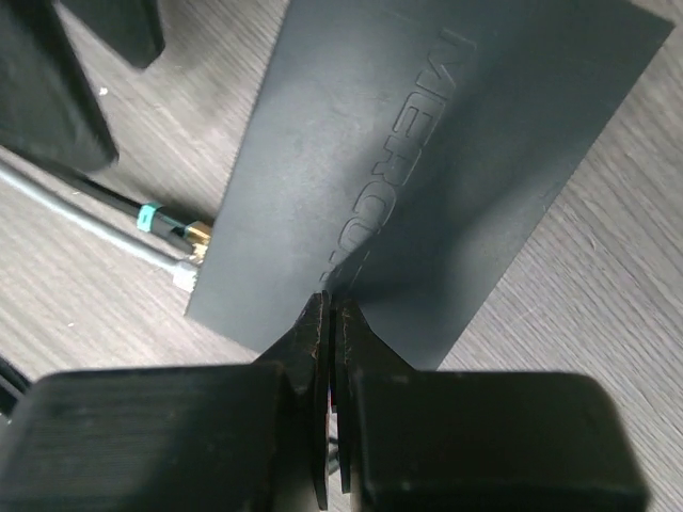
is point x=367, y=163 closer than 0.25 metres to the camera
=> Yes
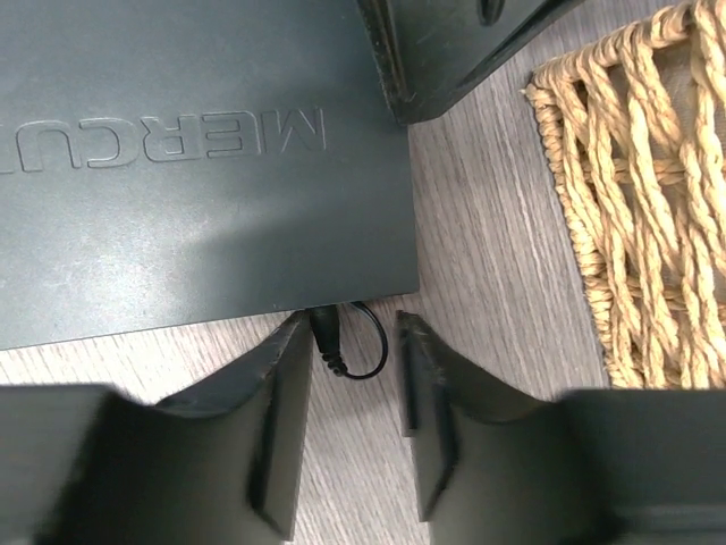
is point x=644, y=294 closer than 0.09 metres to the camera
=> No
